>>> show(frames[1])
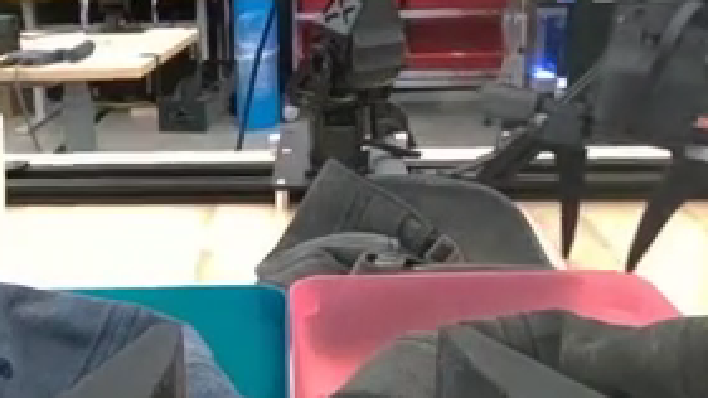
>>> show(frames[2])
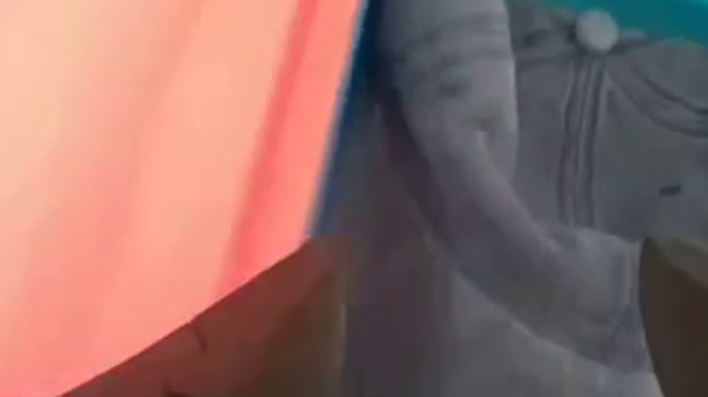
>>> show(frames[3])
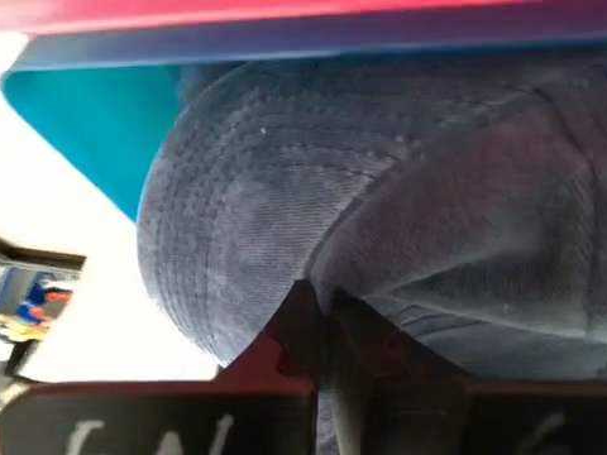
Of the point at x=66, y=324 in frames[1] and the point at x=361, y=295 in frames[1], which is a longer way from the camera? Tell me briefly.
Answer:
The point at x=361, y=295 in frames[1] is more distant.
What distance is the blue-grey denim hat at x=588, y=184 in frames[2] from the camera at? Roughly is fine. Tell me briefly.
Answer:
That's 225 mm.
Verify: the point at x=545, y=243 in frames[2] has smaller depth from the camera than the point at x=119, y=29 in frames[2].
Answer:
yes
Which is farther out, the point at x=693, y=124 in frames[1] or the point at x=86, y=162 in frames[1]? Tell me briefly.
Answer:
The point at x=86, y=162 in frames[1] is deeper.
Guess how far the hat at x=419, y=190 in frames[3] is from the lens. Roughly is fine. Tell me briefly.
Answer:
Around 97 mm.
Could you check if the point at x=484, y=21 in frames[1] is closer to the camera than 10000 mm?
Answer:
yes
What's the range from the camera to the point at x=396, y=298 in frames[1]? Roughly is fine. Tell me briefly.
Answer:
Roughly 431 mm from the viewpoint.
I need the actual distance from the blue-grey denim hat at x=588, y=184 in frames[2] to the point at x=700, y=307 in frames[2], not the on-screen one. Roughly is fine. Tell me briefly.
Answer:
Around 148 mm, point to point.
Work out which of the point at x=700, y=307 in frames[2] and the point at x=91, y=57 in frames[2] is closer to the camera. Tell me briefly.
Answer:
That's the point at x=700, y=307 in frames[2].
